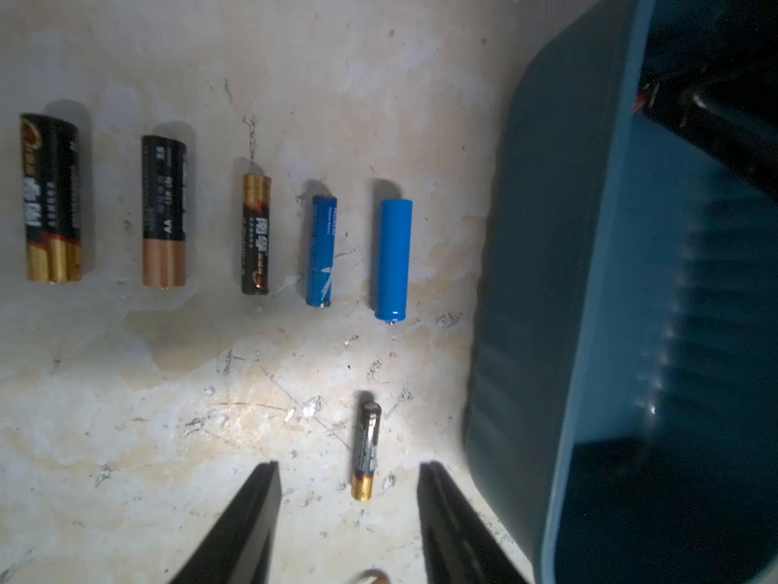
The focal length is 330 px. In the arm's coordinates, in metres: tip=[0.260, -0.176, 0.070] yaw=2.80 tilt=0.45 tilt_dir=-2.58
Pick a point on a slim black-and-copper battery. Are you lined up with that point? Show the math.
Slim black-and-copper battery: pixel (370, 412)
Spot straight below the gripper: (322, 395)
Gap right in the picture ≈ 0.021 m
Gap up in the picture ≈ -0.007 m
Picture right, in the arm's axes = (cos(yaw), sin(yaw)) = (cos(2.80), sin(2.80)) = (-0.942, 0.335)
Picture up, in the arm's axes = (-sin(yaw), cos(yaw)) = (-0.335, -0.942)
Move = gap right * picture right + gap up * picture up = 0.021 * (-0.942, 0.335) + (-0.007) * (-0.335, -0.942) = (-0.017, 0.014) m
Goal = tip + move = (0.260, -0.176) + (-0.017, 0.014) = (0.243, -0.162) m
Length of the move = sqrt((-0.017)^2 + 0.014^2) = 0.022 m
Lined up (within 0.02 m)? 0.022 >= 0.02, so no
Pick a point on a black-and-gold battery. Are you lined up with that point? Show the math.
Black-and-gold battery: pixel (49, 135)
Spot straight below the gripper: (322, 395)
Gap right in the picture ≈ -0.086 m
Gap up in the picture ≈ 0.096 m
Picture right, in the arm's axes = (cos(yaw), sin(yaw)) = (cos(2.80), sin(2.80)) = (-0.942, 0.335)
Picture up, in the arm's axes = (-sin(yaw), cos(yaw)) = (-0.335, -0.942)
Move = gap right * picture right + gap up * picture up = -0.086 * (-0.942, 0.335) + 0.096 * (-0.335, -0.942) = (0.049, -0.119) m
Goal = tip + move = (0.260, -0.176) + (0.049, -0.119) = (0.309, -0.295) m
Length of the move = sqrt(0.049^2 + (-0.119)^2) = 0.129 m
Lined up (within 0.02 m)? 0.129 >= 0.02, so no
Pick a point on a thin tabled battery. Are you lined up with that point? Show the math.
Thin tabled battery: pixel (163, 151)
Spot straight below the gripper: (322, 395)
Gap right in the picture ≈ -0.054 m
Gap up in the picture ≈ 0.093 m
Picture right, in the arm's axes = (cos(yaw), sin(yaw)) = (cos(2.80), sin(2.80)) = (-0.942, 0.335)
Picture up, in the arm's axes = (-sin(yaw), cos(yaw)) = (-0.335, -0.942)
Move = gap right * picture right + gap up * picture up = -0.054 * (-0.942, 0.335) + 0.093 * (-0.335, -0.942) = (0.020, -0.106) m
Goal = tip + move = (0.260, -0.176) + (0.020, -0.106) = (0.280, -0.282) m
Length of the move = sqrt(0.020^2 + (-0.106)^2) = 0.108 m
Lined up (within 0.02 m)? 0.108 >= 0.02, so no
